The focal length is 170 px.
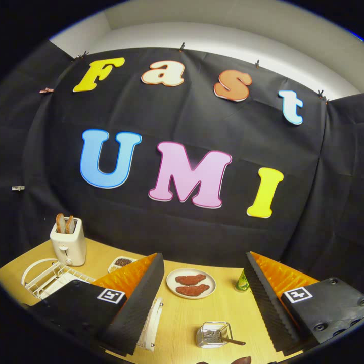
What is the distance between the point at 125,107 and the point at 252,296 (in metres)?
1.12

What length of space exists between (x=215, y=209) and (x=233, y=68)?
91.5 cm

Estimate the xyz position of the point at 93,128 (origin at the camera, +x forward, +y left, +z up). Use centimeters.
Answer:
(73.1, 47.0, 31.8)

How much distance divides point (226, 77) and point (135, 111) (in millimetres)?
526

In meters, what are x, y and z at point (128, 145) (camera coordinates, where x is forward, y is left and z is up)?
(0.738, 0.257, 0.194)

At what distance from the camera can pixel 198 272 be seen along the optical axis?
0.60 m

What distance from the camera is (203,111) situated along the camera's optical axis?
727 mm

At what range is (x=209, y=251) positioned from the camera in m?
0.78

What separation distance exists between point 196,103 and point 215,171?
0.39m

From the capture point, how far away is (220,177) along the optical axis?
2.476 feet

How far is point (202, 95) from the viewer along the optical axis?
71.7cm

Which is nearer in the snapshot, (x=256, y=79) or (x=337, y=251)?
(x=337, y=251)

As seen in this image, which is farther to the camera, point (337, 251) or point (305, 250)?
point (305, 250)

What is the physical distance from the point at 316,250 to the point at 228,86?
1.18m

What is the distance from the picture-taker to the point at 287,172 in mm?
764

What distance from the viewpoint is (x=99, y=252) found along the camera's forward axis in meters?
0.65

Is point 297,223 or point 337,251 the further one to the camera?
point 297,223

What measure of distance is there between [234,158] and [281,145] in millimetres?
293

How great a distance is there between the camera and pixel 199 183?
75.9 centimetres

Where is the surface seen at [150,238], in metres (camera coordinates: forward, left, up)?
(0.771, 0.165, -0.316)

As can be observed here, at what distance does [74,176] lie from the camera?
2.458 ft
